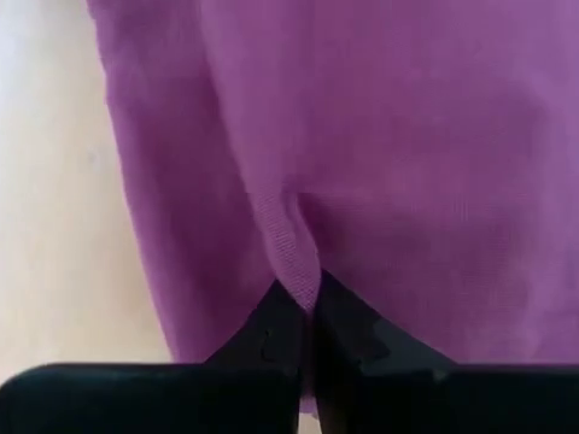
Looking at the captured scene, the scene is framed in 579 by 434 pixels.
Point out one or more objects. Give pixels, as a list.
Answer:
- purple cloth (291,256)

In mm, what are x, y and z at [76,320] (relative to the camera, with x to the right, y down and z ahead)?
(-71, 34, 123)

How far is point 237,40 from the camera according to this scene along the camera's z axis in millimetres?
114

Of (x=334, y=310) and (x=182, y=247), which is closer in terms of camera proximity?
(x=334, y=310)

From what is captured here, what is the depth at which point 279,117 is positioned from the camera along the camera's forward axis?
0.381 ft

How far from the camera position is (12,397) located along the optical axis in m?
0.033

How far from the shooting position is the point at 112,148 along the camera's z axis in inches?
4.71

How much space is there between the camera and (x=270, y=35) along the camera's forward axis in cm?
11.5

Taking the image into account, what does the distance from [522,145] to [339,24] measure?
0.064 meters

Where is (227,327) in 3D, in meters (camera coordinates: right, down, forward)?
(-0.020, 0.035, 0.123)

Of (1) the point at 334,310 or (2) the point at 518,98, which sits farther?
(2) the point at 518,98

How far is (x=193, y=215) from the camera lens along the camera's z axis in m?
0.120

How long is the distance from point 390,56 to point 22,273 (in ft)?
0.440

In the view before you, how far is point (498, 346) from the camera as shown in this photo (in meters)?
0.125

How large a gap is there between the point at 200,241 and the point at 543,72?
113 millimetres

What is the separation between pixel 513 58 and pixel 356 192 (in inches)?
2.31

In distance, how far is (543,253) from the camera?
0.408ft
